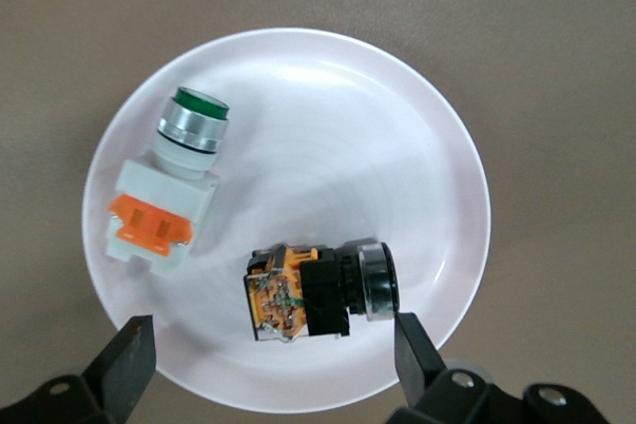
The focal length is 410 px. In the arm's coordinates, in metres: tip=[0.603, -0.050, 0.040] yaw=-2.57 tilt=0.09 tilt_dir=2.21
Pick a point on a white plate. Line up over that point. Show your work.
White plate: pixel (344, 149)
Spot straight below the gripper: (275, 297)
Error right in the picture ≈ 0.033 m
Error up in the picture ≈ 0.063 m
Picture right, in the arm's axes = (cos(yaw), sin(yaw)) = (cos(-2.57), sin(-2.57)) = (-0.841, -0.541)
Picture up, in the arm's axes = (-sin(yaw), cos(yaw)) = (0.541, -0.841)
Move = error right × picture right + error up × picture up = 0.033 × (-0.841, -0.541) + 0.063 × (0.541, -0.841) = (0.006, -0.071) m
Target = tip + move = (0.603, -0.050) + (0.006, -0.071) = (0.609, -0.121) m
Distance to move = √(0.006² + (-0.071)²) = 0.071 m
Lined up already (within 0.02 m)? 0.071 ≥ 0.02, so no
